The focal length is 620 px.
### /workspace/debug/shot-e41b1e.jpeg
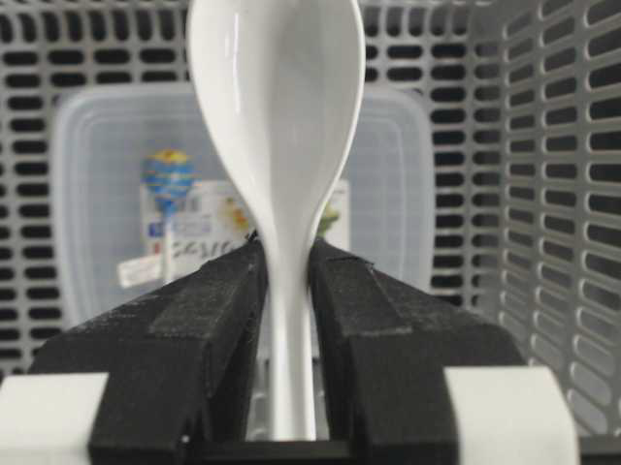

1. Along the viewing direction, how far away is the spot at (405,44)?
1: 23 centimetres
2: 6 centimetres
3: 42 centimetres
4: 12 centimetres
3
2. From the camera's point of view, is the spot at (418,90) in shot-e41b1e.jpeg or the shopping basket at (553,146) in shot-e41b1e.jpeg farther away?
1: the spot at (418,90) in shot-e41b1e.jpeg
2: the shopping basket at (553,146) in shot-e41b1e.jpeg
1
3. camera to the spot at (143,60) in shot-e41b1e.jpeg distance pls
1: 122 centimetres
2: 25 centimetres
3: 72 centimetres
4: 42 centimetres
4
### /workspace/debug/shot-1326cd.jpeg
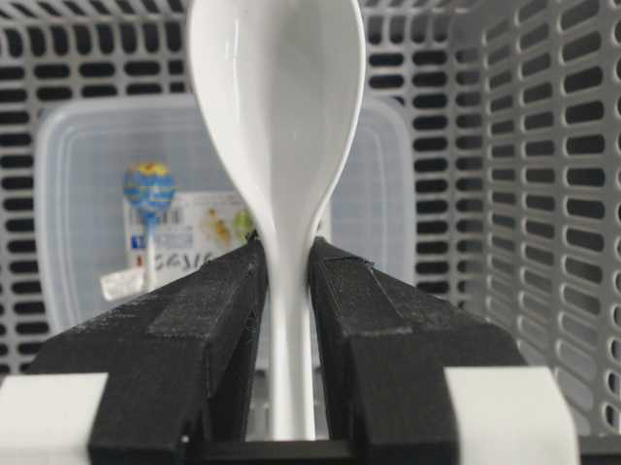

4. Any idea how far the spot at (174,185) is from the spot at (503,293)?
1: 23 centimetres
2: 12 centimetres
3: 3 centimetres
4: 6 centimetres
1
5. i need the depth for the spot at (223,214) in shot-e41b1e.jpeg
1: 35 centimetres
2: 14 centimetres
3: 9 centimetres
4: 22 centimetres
1
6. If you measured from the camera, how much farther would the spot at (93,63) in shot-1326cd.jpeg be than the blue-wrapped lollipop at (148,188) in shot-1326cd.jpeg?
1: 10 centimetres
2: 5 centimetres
1
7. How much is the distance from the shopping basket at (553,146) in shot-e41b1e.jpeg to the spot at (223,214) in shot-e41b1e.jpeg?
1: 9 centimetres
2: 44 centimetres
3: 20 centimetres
3
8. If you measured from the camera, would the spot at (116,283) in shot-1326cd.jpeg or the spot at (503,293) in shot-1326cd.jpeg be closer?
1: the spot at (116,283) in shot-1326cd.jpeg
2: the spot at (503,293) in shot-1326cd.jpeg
1
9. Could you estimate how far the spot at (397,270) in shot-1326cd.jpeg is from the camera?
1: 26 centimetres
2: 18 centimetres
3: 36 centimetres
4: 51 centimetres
3
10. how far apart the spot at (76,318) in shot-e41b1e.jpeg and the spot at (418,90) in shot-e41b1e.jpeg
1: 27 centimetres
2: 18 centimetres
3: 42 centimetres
1
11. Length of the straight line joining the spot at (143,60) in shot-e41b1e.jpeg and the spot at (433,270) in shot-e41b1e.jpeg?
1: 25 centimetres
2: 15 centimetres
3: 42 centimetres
1
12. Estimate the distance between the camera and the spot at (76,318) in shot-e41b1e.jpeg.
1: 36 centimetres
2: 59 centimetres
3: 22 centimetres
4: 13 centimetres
1
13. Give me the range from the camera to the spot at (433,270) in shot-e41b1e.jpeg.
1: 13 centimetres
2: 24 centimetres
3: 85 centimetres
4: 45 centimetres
4
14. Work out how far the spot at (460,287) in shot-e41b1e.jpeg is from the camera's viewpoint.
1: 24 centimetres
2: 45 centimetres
2
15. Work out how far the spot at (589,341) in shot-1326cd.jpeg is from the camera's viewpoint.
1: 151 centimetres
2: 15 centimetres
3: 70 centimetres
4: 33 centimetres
4
